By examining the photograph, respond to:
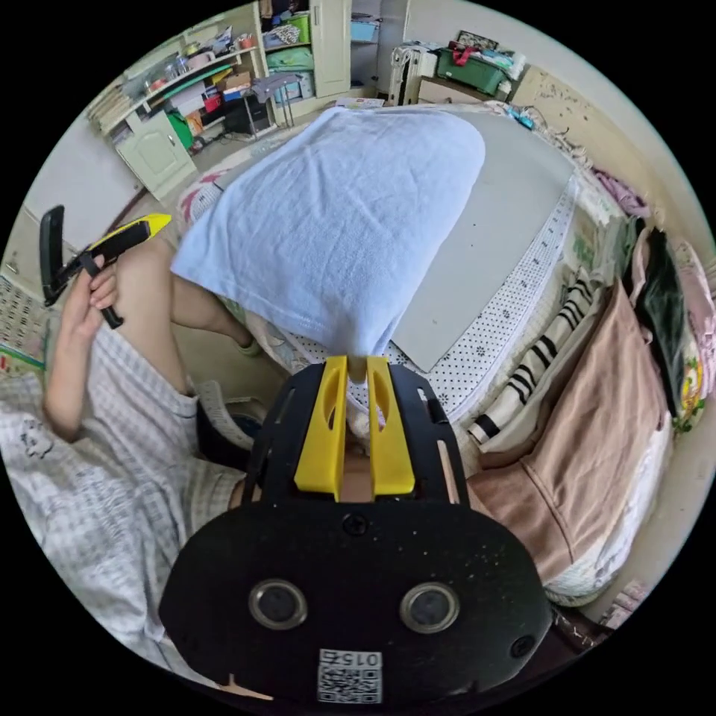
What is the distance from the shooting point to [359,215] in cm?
18.4

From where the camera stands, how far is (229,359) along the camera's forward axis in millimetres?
852

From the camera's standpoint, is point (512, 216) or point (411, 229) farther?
point (512, 216)

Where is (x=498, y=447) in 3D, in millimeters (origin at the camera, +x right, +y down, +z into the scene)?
(169, 101, 200)

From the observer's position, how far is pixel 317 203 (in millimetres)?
191

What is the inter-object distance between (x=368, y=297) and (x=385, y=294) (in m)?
0.02

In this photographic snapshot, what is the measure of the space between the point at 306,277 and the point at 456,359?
18.6 cm

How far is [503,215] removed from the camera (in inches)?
10.20

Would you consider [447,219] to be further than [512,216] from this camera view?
No

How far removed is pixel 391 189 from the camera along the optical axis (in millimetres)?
179

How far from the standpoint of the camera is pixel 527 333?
24.7cm

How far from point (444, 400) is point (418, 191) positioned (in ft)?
0.76

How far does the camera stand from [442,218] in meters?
0.19

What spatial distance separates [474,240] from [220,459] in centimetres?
65.0

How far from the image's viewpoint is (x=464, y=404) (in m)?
0.22

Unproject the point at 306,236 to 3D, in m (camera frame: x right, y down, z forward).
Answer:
(-0.050, -0.133, 0.196)

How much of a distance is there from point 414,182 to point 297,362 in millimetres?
292

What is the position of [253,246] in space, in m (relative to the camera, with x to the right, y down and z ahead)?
(-0.122, -0.139, 0.214)

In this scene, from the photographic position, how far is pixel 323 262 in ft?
0.64

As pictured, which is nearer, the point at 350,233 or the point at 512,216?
the point at 350,233

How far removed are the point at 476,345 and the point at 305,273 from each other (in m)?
0.21
